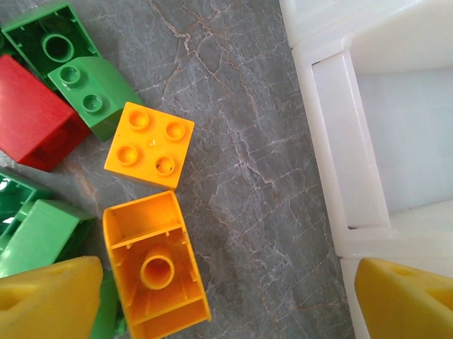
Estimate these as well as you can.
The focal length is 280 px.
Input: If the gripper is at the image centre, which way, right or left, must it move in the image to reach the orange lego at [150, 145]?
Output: Left.
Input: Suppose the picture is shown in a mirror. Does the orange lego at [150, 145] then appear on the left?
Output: No.
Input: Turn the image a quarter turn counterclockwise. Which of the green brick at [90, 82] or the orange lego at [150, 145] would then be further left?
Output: The green brick.
